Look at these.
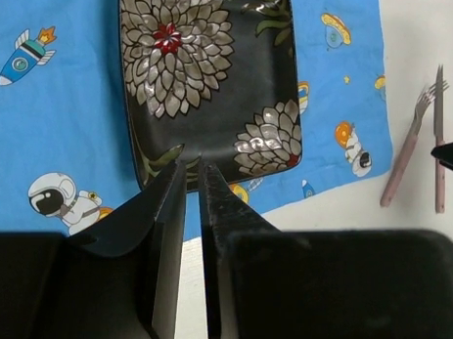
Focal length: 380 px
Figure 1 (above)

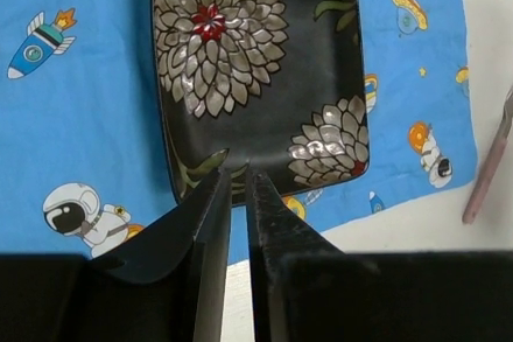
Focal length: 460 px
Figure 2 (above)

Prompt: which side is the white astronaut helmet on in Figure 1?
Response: Left

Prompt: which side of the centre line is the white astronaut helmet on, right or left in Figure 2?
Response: Left

